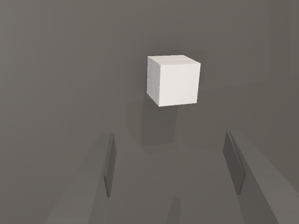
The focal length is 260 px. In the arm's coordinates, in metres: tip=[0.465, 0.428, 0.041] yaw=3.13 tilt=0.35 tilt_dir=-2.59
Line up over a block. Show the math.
Block: at (173, 80)
Where the gripper would land: (149, 114)
Gap right in the image ≈ 0.008 m
Gap up in the image ≈ 0.033 m
Image right, in the arm's axes = (cos(yaw), sin(yaw)) = (cos(3.13), sin(3.13)) = (-1.000, 0.012)
Image up, in the arm's axes = (-sin(yaw), cos(yaw)) = (-0.012, -1.000)
Move = gap right × image right + gap up × image up = 0.008 × (-1.000, 0.012) + 0.033 × (-0.012, -1.000) = (-0.008, -0.033) m
Goal = tip + move = (0.465, 0.428) + (-0.008, -0.033) = (0.457, 0.395) m
Distance to move = √((-0.008)² + (-0.033)²) = 0.034 m
Already lined up (within 0.02 m)? 0.034 ≥ 0.02, so no
